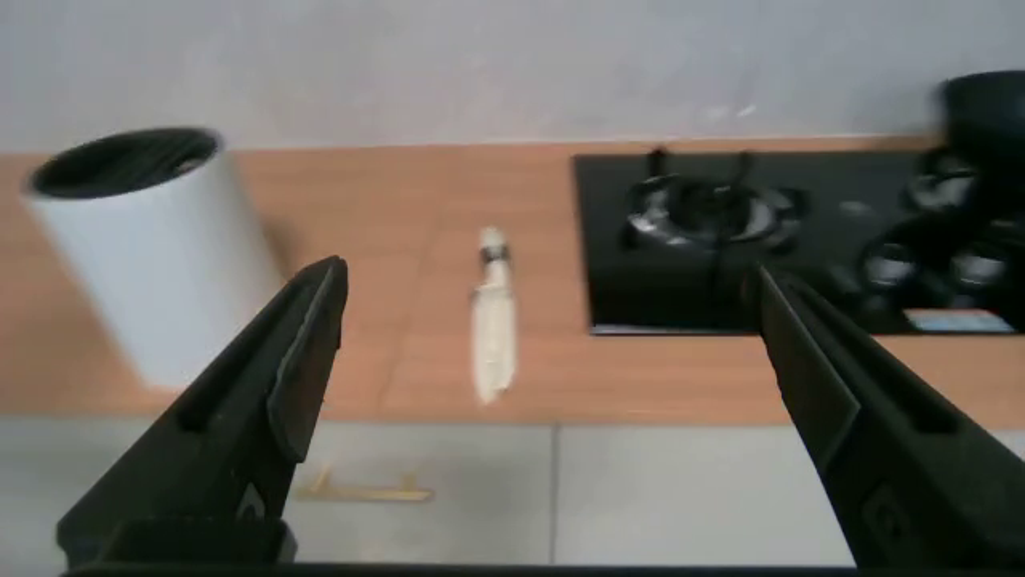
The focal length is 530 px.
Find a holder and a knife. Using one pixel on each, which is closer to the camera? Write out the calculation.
Holder: pixel (152, 257), depth ≈ 40.3 cm
Knife: pixel (495, 318), depth ≈ 53.3 cm
Depths: 40.3 < 53.3
Answer: holder
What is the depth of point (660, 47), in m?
0.792
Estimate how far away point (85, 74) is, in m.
0.888
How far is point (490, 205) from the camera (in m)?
0.718
